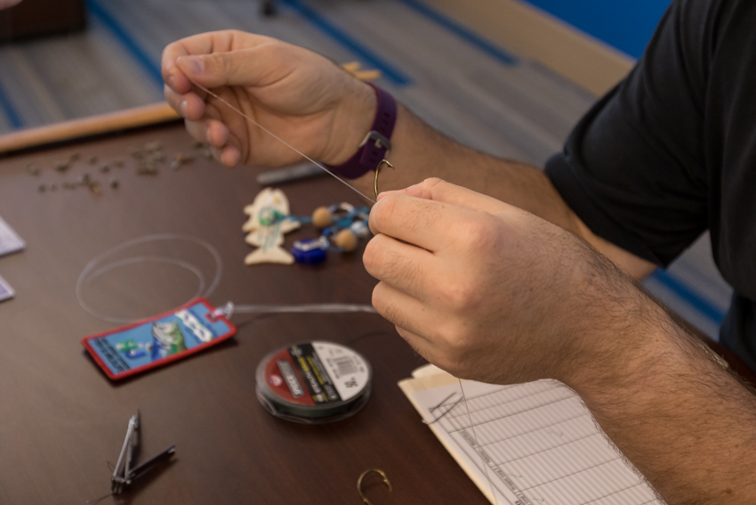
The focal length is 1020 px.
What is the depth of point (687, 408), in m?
0.54
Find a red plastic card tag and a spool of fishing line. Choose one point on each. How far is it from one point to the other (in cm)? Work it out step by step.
Red plastic card tag: at (158, 339), depth ≈ 62.1 cm
Spool of fishing line: at (314, 382), depth ≈ 59.3 cm
Offset across the image ≈ 9.9 cm
Depth offset = 62.1 − 59.3 = 2.8 cm
Straight-line distance = √(offset across the image² + depth offset²) = √(9.9² + 2.8²) = 10.3 cm
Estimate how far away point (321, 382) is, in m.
0.59
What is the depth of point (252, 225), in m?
0.72
